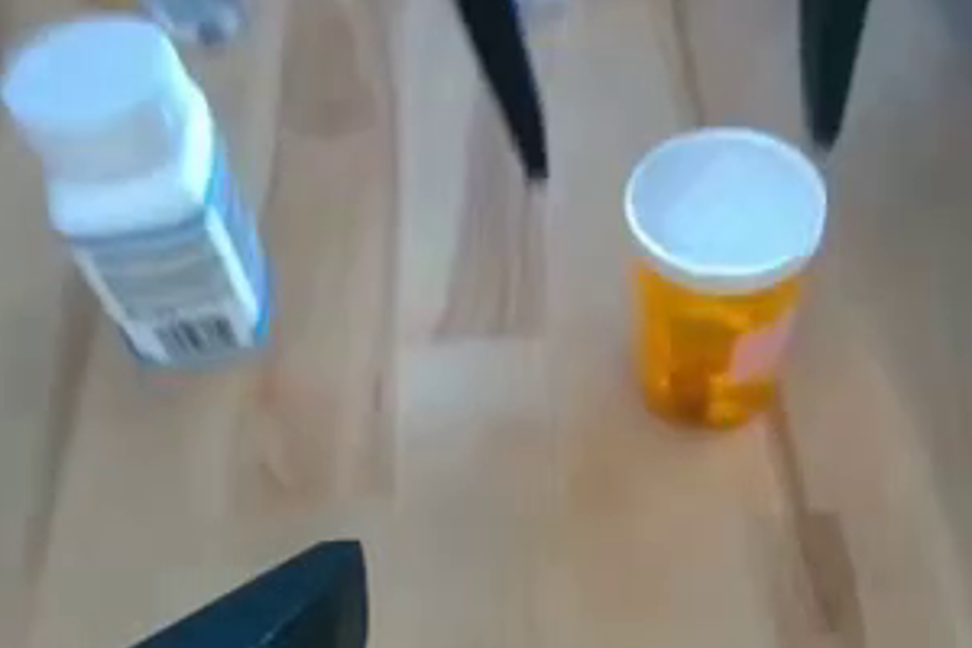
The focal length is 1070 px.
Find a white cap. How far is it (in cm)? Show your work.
Pixel: (95, 85)
Edges: (27, 142), (177, 52)
Apparent size = sqrt((177 - 27)^2 + (142 - 52)^2) = 175 px
Actual size: about 3.9 cm
Depth = focal length * actual size / apparent size = 1070 * 3.9 / 175 = 23.8 cm
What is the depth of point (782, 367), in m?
0.288
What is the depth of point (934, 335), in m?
0.293
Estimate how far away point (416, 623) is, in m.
0.249
